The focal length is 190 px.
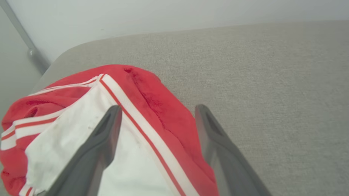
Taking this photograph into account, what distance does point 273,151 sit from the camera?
194 millimetres

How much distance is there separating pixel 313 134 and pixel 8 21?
786mm

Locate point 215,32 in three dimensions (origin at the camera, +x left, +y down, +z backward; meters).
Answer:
(-0.085, -0.139, -0.395)

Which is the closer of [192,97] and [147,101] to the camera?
[147,101]

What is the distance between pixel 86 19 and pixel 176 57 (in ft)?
1.37

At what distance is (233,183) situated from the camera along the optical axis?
63 mm

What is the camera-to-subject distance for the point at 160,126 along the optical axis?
19.7cm

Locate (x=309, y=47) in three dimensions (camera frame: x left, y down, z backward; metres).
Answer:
(-0.228, -0.085, -0.317)

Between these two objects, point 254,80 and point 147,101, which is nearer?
point 147,101

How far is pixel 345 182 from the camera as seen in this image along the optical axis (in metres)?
0.17

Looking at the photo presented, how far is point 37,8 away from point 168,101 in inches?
23.94

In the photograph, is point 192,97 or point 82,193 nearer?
point 82,193

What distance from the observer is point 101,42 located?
416 mm

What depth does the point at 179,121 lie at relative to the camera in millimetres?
195

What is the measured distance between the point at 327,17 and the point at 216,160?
734 millimetres

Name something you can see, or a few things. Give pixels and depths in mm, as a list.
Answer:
- garment (166, 118): 203 mm

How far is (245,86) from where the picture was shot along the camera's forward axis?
258 millimetres

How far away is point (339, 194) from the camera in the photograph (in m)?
0.17
